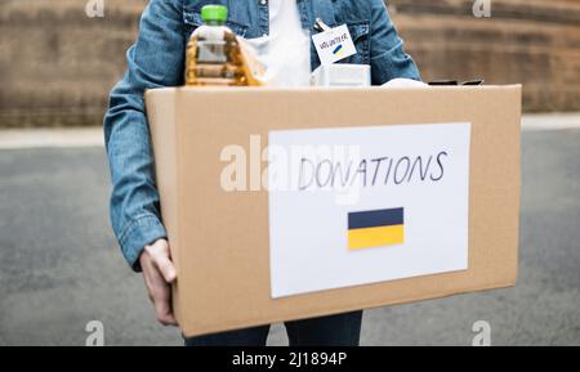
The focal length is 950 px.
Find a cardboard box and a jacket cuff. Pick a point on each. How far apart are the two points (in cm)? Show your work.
Cardboard box: at (241, 216), depth ≈ 140.1 cm
Jacket cuff: at (139, 238), depth ≈ 149.8 cm
Gap across the image ≈ 17.0 cm
Depth gap = 149.8 − 140.1 = 9.7 cm
Straight-line distance = √(gap across the image² + depth gap²) = √(17.0² + 9.7²) = 19.6 cm
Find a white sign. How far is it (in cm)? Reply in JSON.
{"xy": [366, 205], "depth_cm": 145.9}
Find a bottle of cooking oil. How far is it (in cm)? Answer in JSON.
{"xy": [214, 52], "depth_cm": 148.3}
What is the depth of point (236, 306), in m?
1.417
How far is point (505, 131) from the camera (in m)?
1.545
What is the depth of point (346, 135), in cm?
143.2
